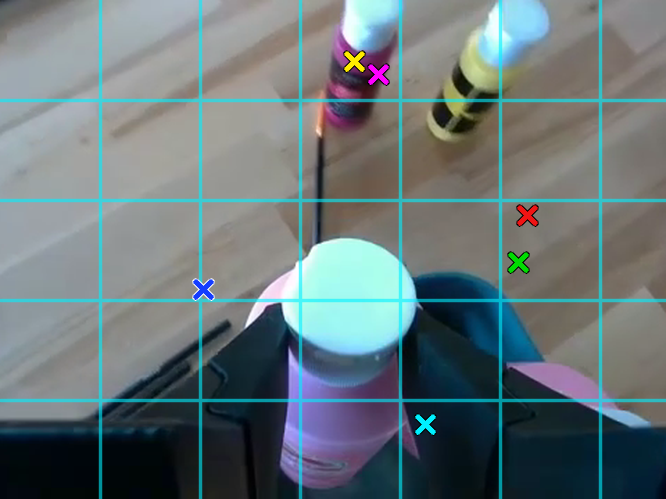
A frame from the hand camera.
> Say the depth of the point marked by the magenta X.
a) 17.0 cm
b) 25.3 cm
b)
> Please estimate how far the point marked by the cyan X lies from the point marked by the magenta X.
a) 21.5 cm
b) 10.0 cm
a)
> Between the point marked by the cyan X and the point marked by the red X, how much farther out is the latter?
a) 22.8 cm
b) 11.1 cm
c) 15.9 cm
a)
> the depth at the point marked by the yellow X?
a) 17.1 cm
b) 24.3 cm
b)
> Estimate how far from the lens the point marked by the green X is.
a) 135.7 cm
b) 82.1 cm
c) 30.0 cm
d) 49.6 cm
c)
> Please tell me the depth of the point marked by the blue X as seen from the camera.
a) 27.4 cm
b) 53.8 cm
a)
